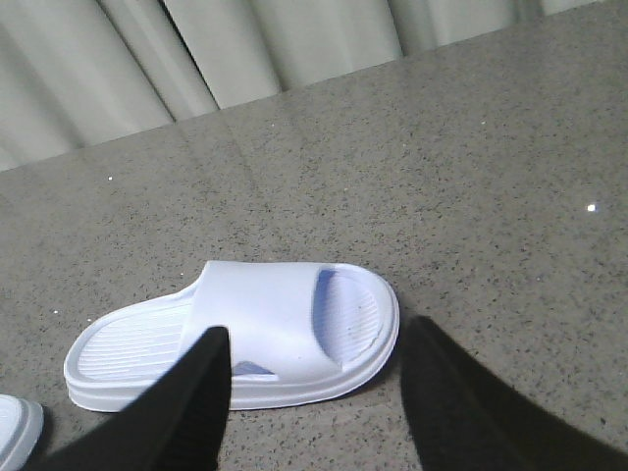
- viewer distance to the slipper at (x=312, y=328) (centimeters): 28
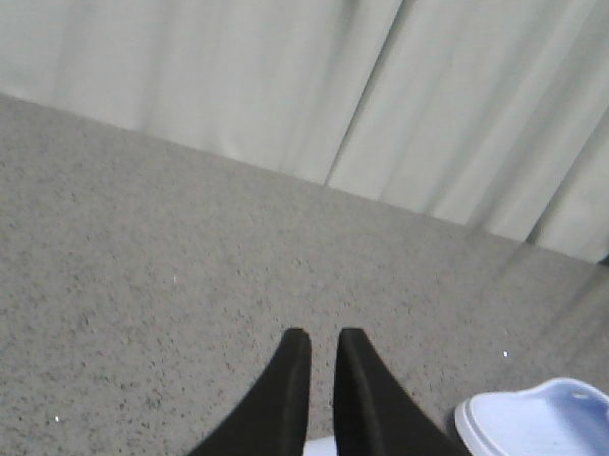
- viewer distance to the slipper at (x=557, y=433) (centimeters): 42
